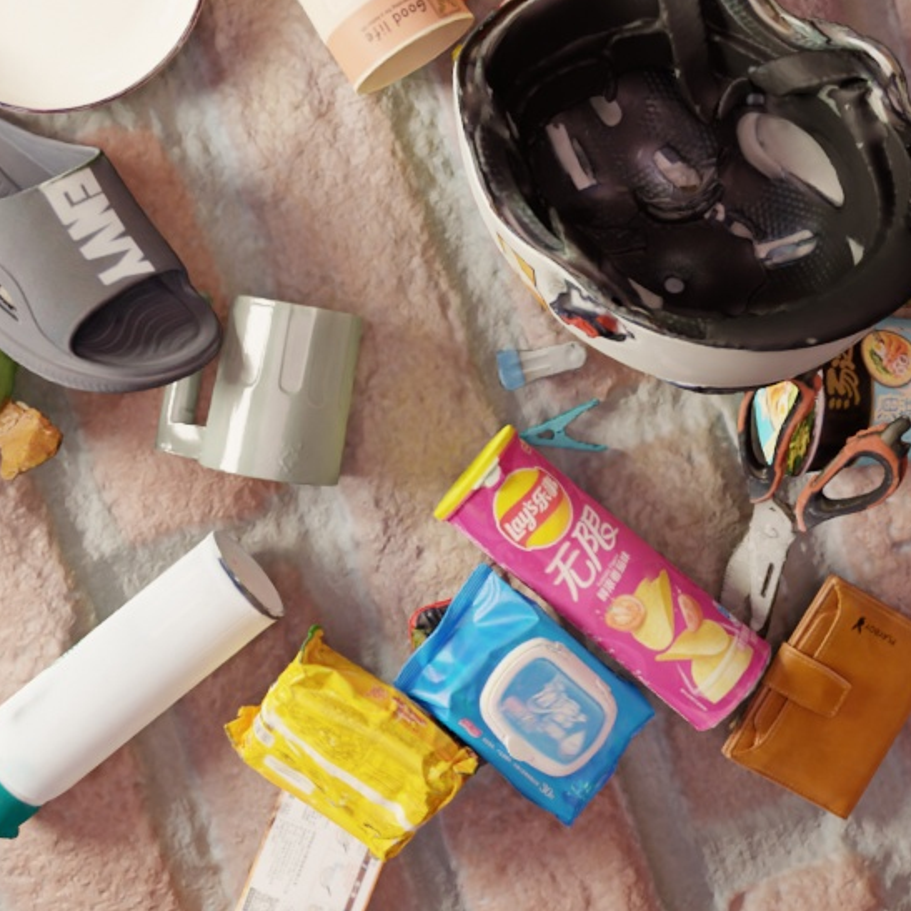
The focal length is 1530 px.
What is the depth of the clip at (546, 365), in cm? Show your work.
Opposite edges: (497, 371), (586, 359)
Physical span across the line of sight ≈ 5.6 cm
Apparent span = √((586 − 497)² + (371 − 359)²) = 90 px
Distance = focal length × physical span ÷ apparent span = 1530 × 5.6 ÷ 90 = 95.2 cm
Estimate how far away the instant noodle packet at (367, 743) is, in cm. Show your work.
Opposite edges: (271, 686), (435, 814)
Physical span across the line of sight ≈ 12.2 cm
Apparent span = √((435 − 271)² + (814 − 686)²) = 208 px
Distance = focal length × physical span ÷ apparent span = 1530 × 12.2 ÷ 208 = 89.7 cm
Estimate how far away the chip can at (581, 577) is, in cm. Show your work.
Opposite edges: (466, 466), (745, 700)
Physical span across the line of sight ≈ 22.0 cm
Apparent span = √((745 − 466)² + (700 − 466)²) = 364 px
Distance = focal length × physical span ÷ apparent span = 1530 × 22.0 ÷ 364 = 92.5 cm
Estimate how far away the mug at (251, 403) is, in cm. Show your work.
Opposite edges: (163, 391), (348, 424)
Physical span across the line of sight ≈ 11.2 cm
Apparent span = √((348 − 163)² + (424 − 391)²) = 188 px
Distance = focal length × physical span ÷ apparent span = 1530 × 11.2 ÷ 188 = 91.1 cm
